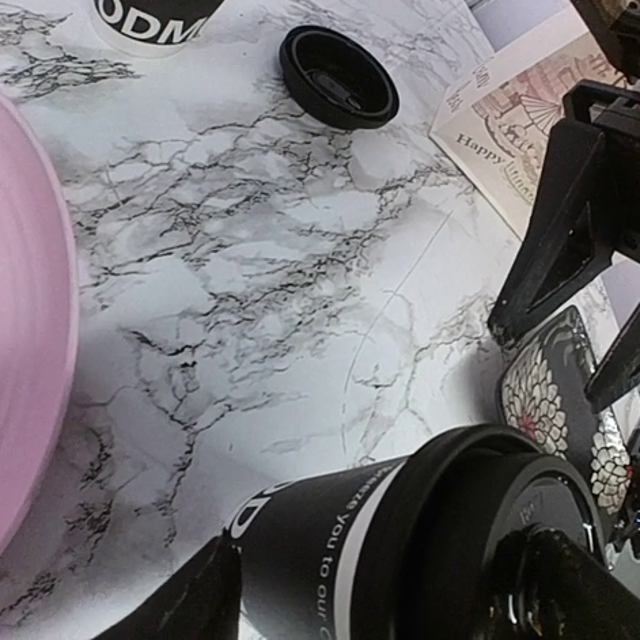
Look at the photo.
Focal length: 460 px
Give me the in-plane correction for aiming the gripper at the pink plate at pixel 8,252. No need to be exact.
left: 13 centimeters / up: 6 centimeters

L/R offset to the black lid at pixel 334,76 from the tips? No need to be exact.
left: 4 centimeters

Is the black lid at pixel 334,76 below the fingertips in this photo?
no

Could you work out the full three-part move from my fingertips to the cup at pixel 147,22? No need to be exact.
left: 11 centimeters / up: 15 centimeters / forward: 15 centimeters

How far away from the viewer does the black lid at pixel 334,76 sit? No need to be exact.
28 centimeters

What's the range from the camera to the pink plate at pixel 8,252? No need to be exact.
12 centimeters

